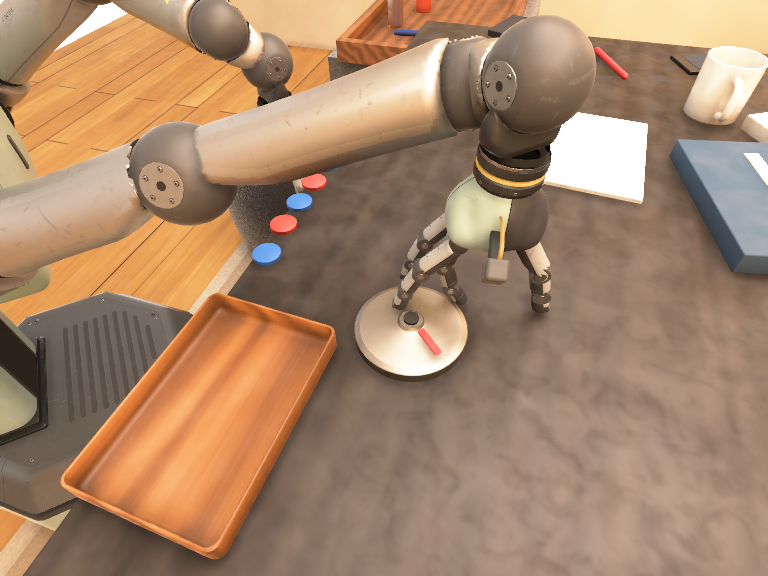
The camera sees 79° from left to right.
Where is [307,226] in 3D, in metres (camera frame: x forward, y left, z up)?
(0.625, 0.102, 0.082)

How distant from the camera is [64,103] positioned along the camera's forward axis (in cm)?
247.7

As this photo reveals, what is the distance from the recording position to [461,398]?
0.451 metres

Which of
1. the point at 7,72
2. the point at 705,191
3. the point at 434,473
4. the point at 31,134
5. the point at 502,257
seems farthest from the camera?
the point at 31,134

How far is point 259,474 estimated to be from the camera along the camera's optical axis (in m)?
0.382

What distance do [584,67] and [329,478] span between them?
368 mm

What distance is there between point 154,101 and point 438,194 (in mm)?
2378

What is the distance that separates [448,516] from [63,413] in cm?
93.3

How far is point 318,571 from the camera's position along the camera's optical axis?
0.356m

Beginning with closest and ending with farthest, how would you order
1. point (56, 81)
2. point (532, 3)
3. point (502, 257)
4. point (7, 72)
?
1. point (502, 257)
2. point (7, 72)
3. point (532, 3)
4. point (56, 81)

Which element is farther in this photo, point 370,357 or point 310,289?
point 310,289

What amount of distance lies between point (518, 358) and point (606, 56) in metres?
0.777

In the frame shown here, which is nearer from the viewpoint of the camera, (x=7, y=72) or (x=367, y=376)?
(x=367, y=376)

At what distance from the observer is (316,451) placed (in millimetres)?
419

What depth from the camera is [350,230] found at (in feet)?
2.029

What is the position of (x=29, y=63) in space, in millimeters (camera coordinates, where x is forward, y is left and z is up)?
(776, 587, 372)

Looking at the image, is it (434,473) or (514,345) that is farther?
(514,345)

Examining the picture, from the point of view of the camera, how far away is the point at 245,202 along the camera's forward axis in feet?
4.636

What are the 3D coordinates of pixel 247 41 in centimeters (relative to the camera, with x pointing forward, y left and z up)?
(63.9, 18.6, 33.6)

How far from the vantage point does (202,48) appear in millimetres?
613

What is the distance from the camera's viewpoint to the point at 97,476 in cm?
40.4

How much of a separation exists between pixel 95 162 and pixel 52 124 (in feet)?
7.975

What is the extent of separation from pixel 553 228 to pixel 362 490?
0.410 meters
